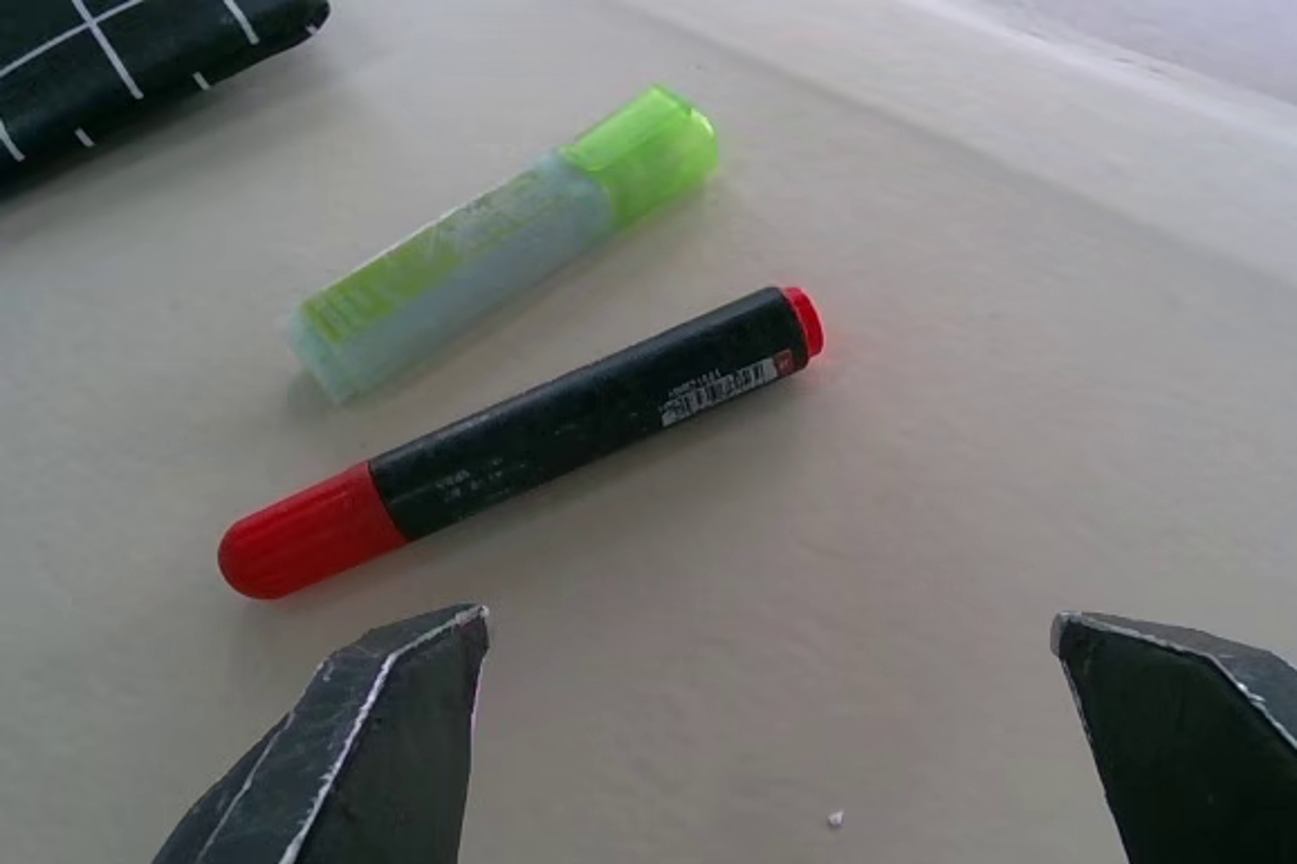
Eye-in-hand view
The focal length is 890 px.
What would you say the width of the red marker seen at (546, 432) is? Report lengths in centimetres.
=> 1.8 centimetres
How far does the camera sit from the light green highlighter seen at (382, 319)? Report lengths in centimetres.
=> 20.1 centimetres
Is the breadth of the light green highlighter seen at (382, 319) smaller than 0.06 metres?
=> yes
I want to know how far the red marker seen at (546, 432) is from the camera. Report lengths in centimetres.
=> 17.7 centimetres
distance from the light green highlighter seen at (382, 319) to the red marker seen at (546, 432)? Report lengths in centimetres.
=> 5.6 centimetres
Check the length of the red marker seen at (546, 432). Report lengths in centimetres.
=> 12.8 centimetres
